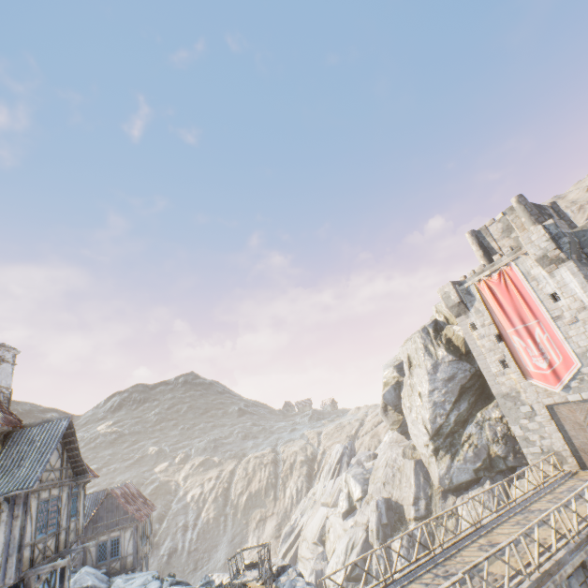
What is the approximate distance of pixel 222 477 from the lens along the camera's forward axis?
61770 mm

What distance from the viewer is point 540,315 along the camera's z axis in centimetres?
2048

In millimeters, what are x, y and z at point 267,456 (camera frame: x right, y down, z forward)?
(-5796, 35300, 65253)

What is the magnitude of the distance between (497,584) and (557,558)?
2.64m

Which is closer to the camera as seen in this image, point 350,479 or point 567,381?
point 567,381

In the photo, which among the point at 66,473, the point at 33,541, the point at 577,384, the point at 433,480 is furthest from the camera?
the point at 433,480

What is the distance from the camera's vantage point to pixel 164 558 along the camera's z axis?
42.8 m

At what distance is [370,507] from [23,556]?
2934cm

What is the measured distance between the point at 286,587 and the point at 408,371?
77.4ft

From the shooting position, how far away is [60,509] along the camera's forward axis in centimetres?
1466

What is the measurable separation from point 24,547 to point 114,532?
52.5ft

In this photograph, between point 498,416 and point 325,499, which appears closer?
point 498,416

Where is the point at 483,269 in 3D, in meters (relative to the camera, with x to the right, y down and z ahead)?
(15.07, -1.96, 23.85)

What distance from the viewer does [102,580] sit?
20.7 metres

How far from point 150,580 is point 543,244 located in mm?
33749

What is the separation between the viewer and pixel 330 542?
34808mm

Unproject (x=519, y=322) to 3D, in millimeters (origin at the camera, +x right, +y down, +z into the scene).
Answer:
(16123, 2053, 21516)

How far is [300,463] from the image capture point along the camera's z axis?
2284 inches

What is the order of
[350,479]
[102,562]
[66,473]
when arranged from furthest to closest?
[350,479]
[102,562]
[66,473]

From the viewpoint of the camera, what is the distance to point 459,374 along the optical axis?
88.5ft

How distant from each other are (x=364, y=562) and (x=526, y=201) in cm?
3582

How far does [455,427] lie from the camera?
87.3ft

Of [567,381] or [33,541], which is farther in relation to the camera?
[567,381]
